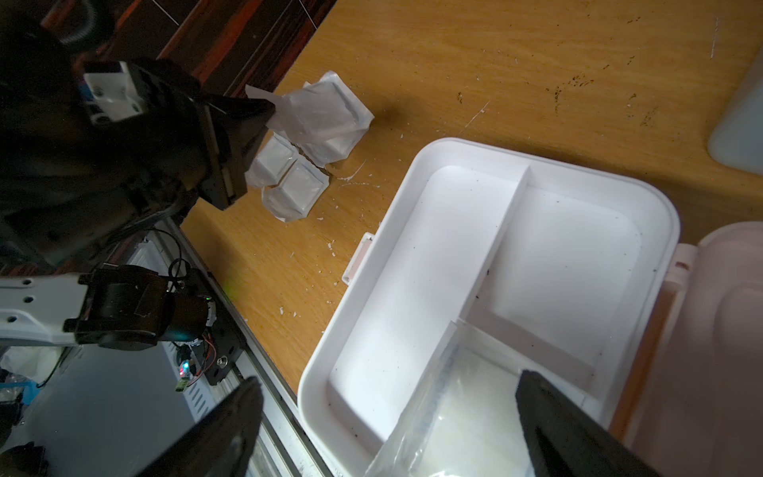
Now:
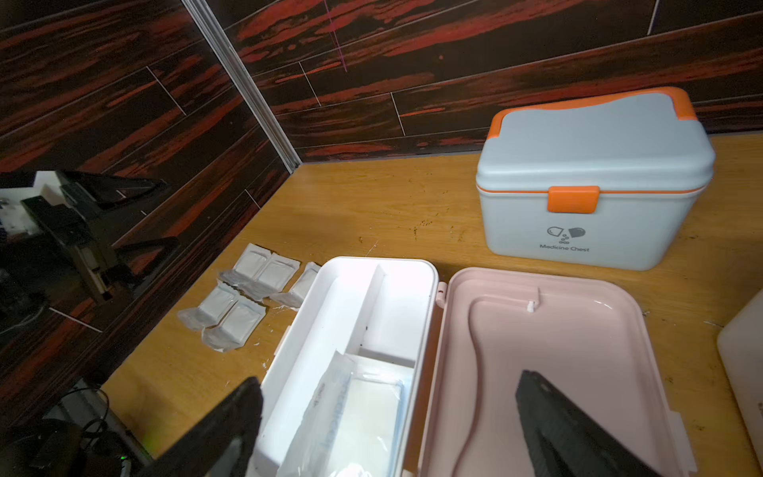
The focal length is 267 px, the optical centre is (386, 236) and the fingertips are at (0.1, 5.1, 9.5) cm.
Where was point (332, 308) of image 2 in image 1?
[429, 218]
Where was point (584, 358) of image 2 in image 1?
out of view
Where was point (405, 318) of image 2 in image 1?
[567, 273]
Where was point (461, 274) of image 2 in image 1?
[726, 232]
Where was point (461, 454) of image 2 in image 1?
out of view
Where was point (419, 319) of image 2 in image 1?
[607, 293]
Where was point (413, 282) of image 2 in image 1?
[598, 212]
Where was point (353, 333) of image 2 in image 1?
[475, 284]
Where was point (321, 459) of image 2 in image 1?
[415, 447]
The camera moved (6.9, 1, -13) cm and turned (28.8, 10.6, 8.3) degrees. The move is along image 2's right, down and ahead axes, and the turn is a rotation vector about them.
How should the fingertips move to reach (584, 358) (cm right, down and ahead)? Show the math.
Same point in image 1: out of view, so can't triangulate
Depth by eye: about 22.3 cm
Right of the camera: about 16.6 cm
Down from the camera: about 9.5 cm
Offset = (right, down, depth) - fingertips = (16.6, 9.5, 22.3) - (0.1, 5.1, 9.5) = (16.5, 4.4, 12.8) cm
If I closed now, would that point be between the fingertips? no
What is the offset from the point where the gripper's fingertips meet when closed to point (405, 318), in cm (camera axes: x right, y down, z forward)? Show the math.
Same point in image 1: (567, 273)
Lens distortion: small
With the camera's turn undone = (567, 273) rotated by (-28.8, -10.6, -8.3) degrees = (541, 392)
Shift in x = 541 - 405 = 136 px
Pixels from centre = 541 - 386 = 155 px
Depth = (focal length * move right - pixels from centre * move ahead) / shift = (267 * 6.9 - 155 * (-13)) / 136 = (1842.3 - (-2015)) / 136 = 3857.3 / 136 = 28.4 cm
Right of the camera: about 2.1 cm
Down from the camera: about 8.1 cm
Offset = (right, down, depth) - fingertips = (2.1, 8.1, 28.4) - (0.1, 5.1, 9.5) = (2.0, 3.0, 18.9) cm
If I closed now, would that point be between the fingertips? no
